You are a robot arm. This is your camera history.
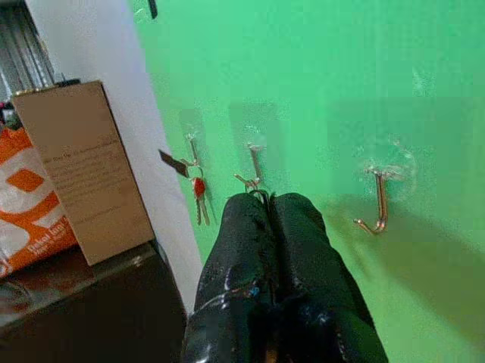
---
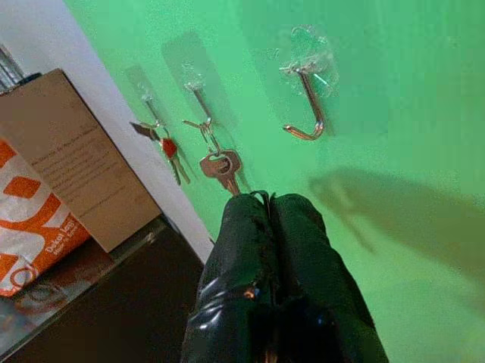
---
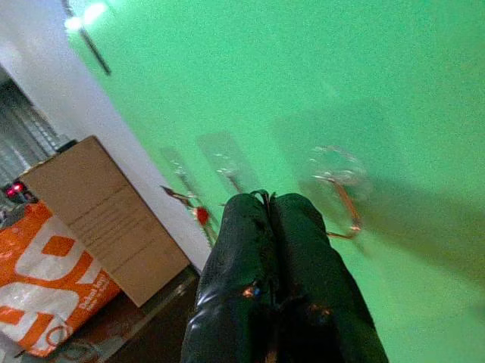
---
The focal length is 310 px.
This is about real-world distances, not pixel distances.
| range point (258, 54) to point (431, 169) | 7 cm |
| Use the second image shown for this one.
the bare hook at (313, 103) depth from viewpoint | 11 cm |
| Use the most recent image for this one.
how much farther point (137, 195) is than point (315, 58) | 63 cm |
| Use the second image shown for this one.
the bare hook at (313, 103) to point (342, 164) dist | 3 cm |
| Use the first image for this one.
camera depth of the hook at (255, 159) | 20 cm |
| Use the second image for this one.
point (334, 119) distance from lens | 11 cm |
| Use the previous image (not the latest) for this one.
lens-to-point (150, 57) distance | 21 cm |
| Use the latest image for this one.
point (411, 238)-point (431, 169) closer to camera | point (431, 169) |
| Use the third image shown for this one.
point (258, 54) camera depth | 11 cm |
